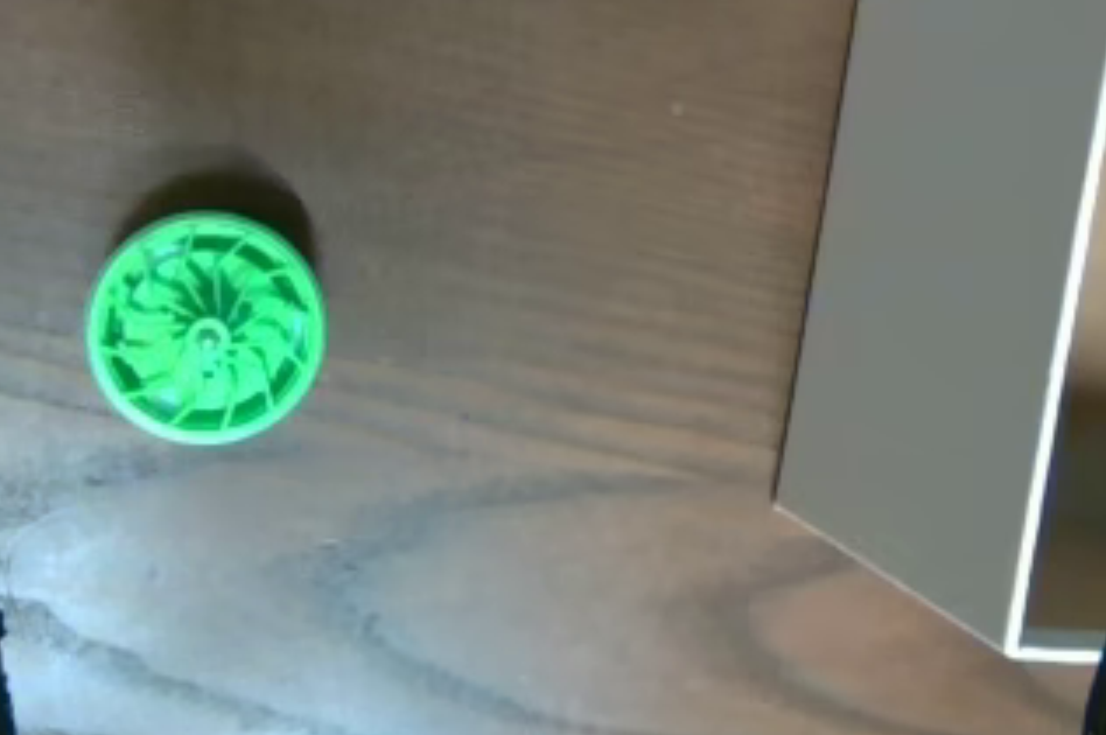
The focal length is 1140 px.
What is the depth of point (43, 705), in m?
0.273
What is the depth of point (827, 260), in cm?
31.0
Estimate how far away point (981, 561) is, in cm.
23.0
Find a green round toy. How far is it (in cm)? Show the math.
Position in the image: (201, 327)
Opposite edges: (85, 327), (323, 327)
Size in the image = 323 - 85 = 238 px
Actual size ≈ 5.1 cm
Depth = focal length · actual size / size in the image = 1140 · 5.1 / 238 = 24.4 cm
